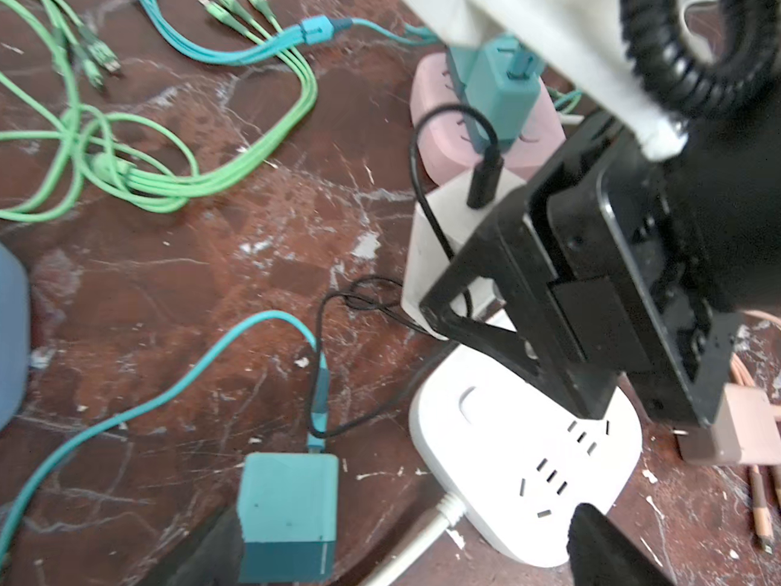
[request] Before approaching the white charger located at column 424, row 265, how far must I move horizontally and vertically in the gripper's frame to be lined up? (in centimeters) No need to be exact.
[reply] The alignment correction needed for the white charger located at column 424, row 265 in the gripper's frame is 1 centimeter to the right and 2 centimeters up.
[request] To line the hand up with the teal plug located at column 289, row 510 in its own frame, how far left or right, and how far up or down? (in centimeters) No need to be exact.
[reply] Aligning the claw with the teal plug located at column 289, row 510 in the tool frame takes 5 centimeters left and 6 centimeters down.
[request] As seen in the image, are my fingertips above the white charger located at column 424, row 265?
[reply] No.
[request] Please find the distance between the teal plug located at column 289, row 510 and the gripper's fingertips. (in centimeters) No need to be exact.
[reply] Distance is 9 centimeters.
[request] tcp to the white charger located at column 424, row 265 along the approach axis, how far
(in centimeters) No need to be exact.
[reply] About 10 centimeters along the axis.
